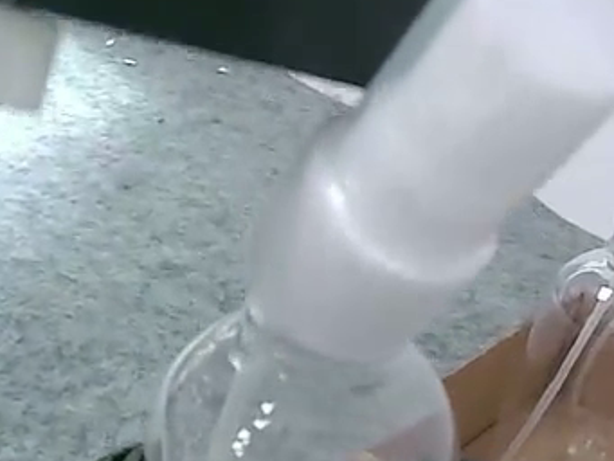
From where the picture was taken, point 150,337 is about 322 millimetres away.
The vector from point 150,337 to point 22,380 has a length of 53 millimetres.
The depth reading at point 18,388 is 286 millimetres.
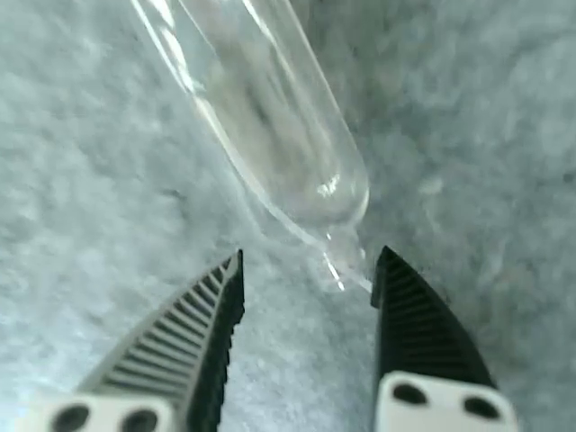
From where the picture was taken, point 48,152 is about 151 millimetres away.
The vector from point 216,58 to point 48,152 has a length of 73 millimetres.
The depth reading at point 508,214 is 144 millimetres.
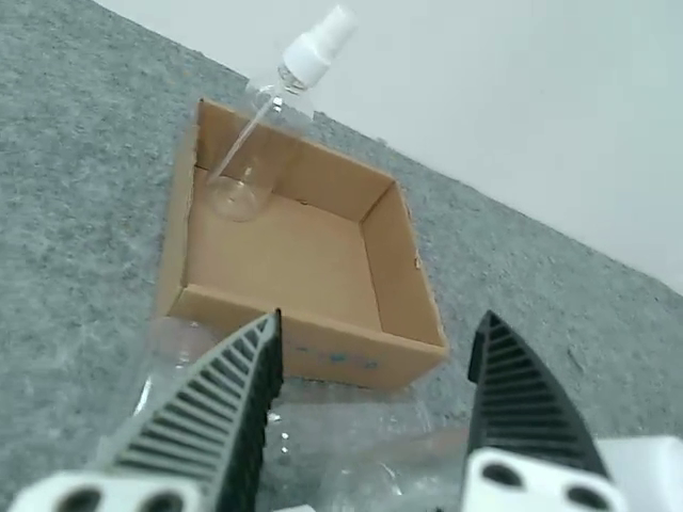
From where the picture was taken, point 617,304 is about 638 millimetres away.
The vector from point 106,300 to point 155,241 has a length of 57 millimetres.
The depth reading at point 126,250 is 310 millimetres.
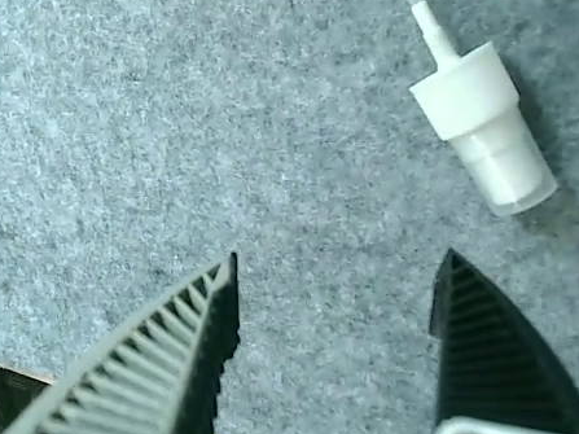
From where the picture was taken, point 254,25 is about 193 millimetres away.
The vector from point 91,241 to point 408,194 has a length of 158 millimetres.
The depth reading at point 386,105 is 181 millimetres.
